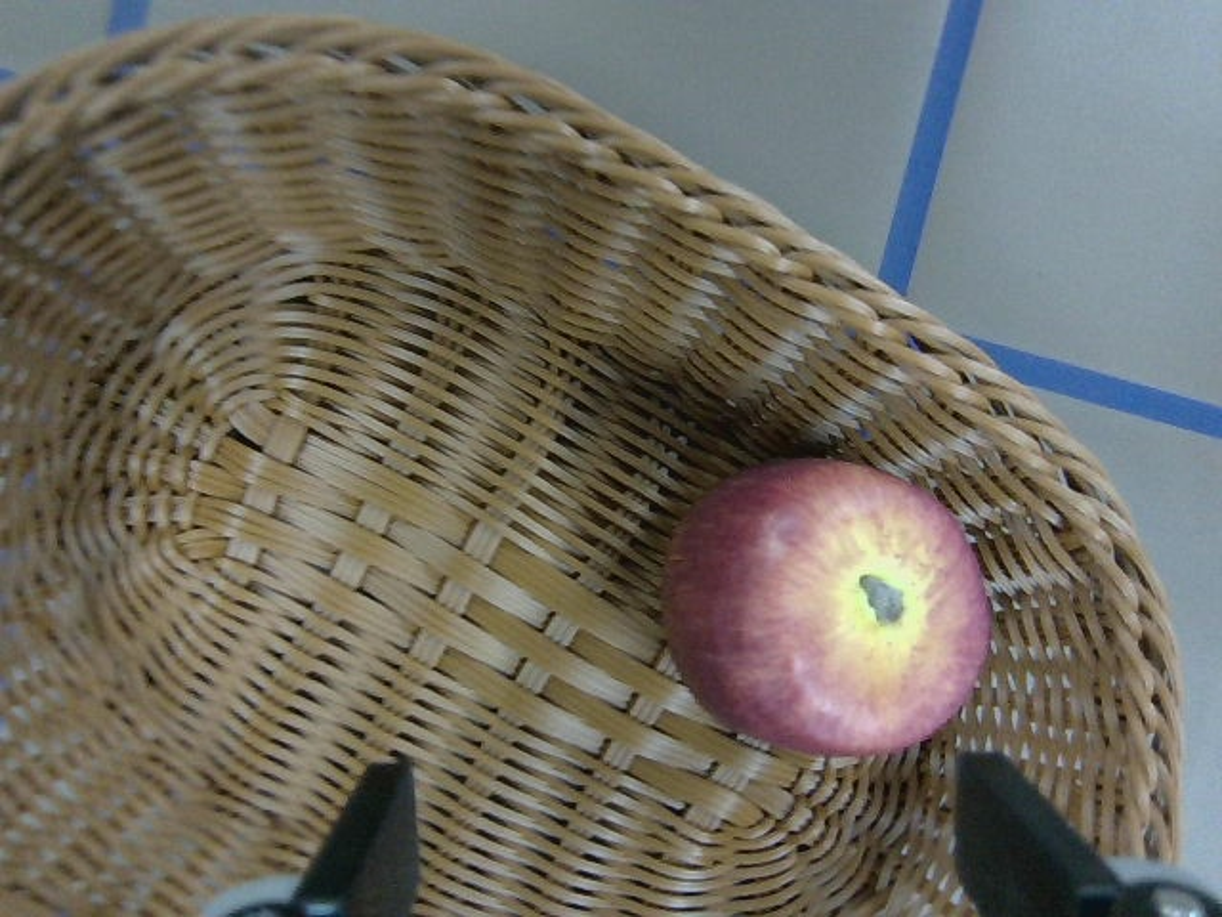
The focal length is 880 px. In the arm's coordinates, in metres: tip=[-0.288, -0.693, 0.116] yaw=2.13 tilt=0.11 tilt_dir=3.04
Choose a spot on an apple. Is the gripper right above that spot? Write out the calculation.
Apple: pixel (829, 616)
Going straight down, the gripper lands at: (633, 656)
Offset right in the image: about 0.039 m
Offset up in the image: about 0.023 m
Image right, in the arm's axes = (cos(yaw), sin(yaw)) = (cos(2.13), sin(2.13)) = (-0.531, 0.848)
Image up, in the arm's axes = (-sin(yaw), cos(yaw)) = (-0.848, -0.531)
Move = offset right * image right + offset up * image up = 0.039 * (-0.531, 0.848) + 0.023 * (-0.848, -0.531) = (-0.040, 0.021) m
Goal = tip + move = (-0.288, -0.693) + (-0.040, 0.021) = (-0.328, -0.672) m
Length of the move = sqrt((-0.040)^2 + 0.021^2) = 0.045 m
Lined up (within 0.02 m)? 0.045 >= 0.02, so no
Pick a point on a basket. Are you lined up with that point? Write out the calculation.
Basket: pixel (388, 344)
Going straight down, the gripper lands at: (633, 656)
Offset right in the image: about -0.070 m
Offset up in the image: about 0.092 m
Image right, in the arm's axes = (cos(yaw), sin(yaw)) = (cos(2.13), sin(2.13)) = (-0.531, 0.848)
Image up, in the arm's axes = (-sin(yaw), cos(yaw)) = (-0.848, -0.531)
Move = offset right * image right + offset up * image up = -0.070 * (-0.531, 0.848) + 0.092 * (-0.848, -0.531) = (-0.041, -0.108) m
Goal = tip + move = (-0.288, -0.693) + (-0.041, -0.108) = (-0.329, -0.801) m
Length of the move = sqrt((-0.041)^2 + (-0.108)^2) = 0.116 m
Lined up (within 0.02 m)? 0.116 >= 0.02, so no
